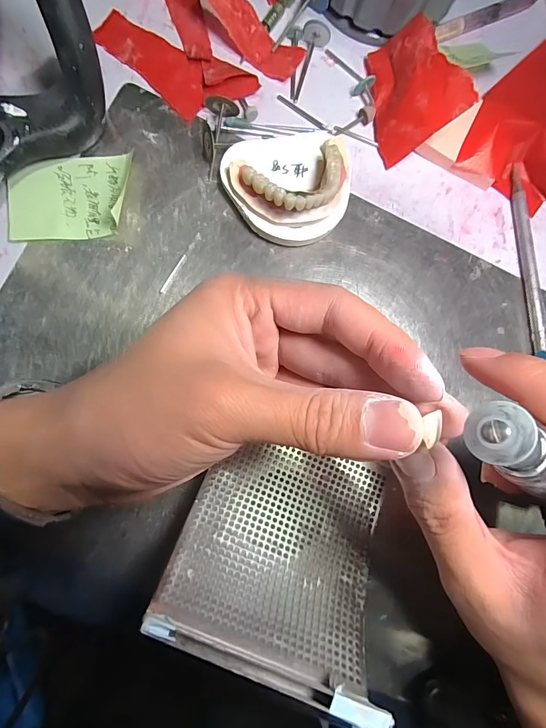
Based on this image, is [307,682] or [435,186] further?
[435,186]

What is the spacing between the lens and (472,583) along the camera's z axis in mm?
123

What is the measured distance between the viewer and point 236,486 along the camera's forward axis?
0.651 ft

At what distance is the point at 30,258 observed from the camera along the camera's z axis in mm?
216

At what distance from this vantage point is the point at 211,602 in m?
0.160

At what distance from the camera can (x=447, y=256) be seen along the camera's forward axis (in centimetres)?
24.4

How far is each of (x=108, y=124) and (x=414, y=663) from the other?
0.366 m

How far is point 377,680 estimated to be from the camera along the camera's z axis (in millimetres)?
212

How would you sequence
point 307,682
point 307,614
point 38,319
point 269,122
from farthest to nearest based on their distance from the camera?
point 269,122 > point 38,319 > point 307,614 > point 307,682

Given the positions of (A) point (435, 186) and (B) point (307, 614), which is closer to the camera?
(B) point (307, 614)

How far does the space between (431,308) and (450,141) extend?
0.112 meters

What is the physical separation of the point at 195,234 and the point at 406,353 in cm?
16.4

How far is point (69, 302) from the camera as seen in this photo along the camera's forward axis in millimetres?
214

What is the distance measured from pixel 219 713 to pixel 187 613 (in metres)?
0.229

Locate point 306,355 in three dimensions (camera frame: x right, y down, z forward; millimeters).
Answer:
(13, -3, 139)

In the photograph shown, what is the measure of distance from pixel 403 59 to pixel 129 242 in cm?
20.7

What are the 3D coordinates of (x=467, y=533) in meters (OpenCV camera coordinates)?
(0.063, 0.055, 0.121)

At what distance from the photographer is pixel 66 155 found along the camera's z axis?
0.216 meters

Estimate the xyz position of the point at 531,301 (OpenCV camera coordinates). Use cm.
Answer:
(16.8, -4.1, 24.3)

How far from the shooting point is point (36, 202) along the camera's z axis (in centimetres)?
21.7

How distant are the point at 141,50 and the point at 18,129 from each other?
99 millimetres

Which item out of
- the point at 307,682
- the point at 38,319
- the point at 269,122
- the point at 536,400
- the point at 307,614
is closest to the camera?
the point at 536,400

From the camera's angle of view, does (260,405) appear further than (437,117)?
No
